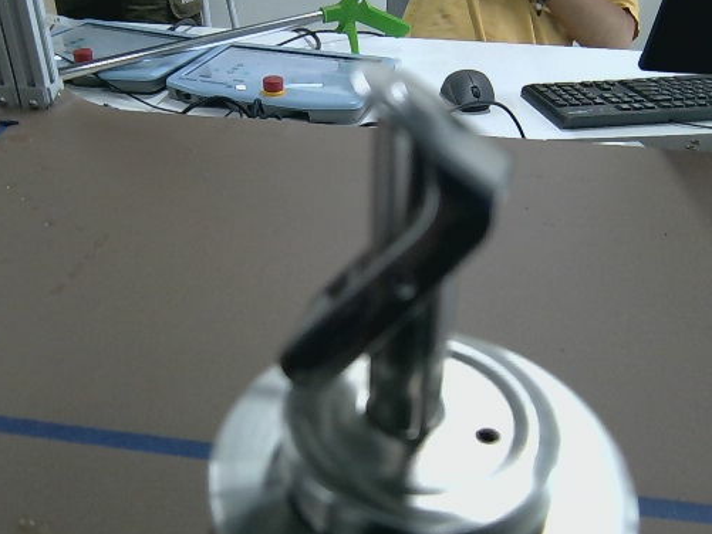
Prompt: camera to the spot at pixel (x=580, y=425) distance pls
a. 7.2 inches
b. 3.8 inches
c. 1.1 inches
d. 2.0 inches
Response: a

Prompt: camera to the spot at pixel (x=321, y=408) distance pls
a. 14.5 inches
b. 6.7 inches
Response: b

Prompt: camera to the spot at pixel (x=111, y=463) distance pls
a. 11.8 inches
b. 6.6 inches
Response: a

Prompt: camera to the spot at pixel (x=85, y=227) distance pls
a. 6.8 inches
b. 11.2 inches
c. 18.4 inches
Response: c

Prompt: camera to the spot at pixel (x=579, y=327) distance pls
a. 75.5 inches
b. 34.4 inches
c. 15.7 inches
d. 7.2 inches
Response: c

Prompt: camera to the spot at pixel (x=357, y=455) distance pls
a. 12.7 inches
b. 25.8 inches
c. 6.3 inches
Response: c

